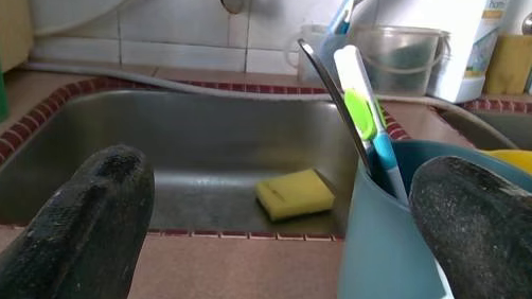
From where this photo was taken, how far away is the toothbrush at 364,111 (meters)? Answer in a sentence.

Measured from the camera, the toothbrush at 364,111 is 0.201m away.

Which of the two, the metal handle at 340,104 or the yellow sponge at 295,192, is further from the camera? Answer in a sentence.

Between the metal handle at 340,104 and the yellow sponge at 295,192, the greater distance from the camera belongs to the yellow sponge.

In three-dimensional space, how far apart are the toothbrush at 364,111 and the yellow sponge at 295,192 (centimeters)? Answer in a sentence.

distance from the toothbrush at 364,111 to the yellow sponge at 295,192 is roughly 39.9cm

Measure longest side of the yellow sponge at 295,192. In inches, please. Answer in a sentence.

Measured end to end, the yellow sponge at 295,192 is approximately 3.8in.

